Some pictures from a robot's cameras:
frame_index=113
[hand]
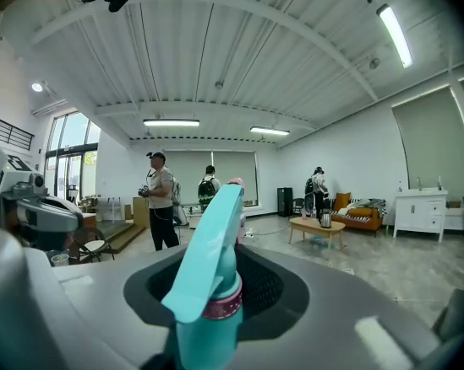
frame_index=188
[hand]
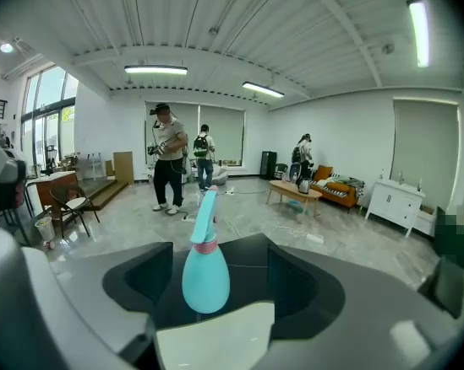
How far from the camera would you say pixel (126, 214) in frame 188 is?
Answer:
1.73 metres.
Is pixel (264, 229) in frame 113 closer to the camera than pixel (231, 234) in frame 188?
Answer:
No.
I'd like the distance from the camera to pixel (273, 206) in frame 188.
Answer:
2.49 metres.
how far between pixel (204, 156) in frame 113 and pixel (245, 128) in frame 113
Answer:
1.79 metres.
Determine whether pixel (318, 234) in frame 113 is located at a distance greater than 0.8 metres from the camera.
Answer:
Yes.
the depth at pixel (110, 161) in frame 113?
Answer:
3.30 metres.
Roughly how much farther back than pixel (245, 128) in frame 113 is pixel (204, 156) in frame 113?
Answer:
0.75 metres.
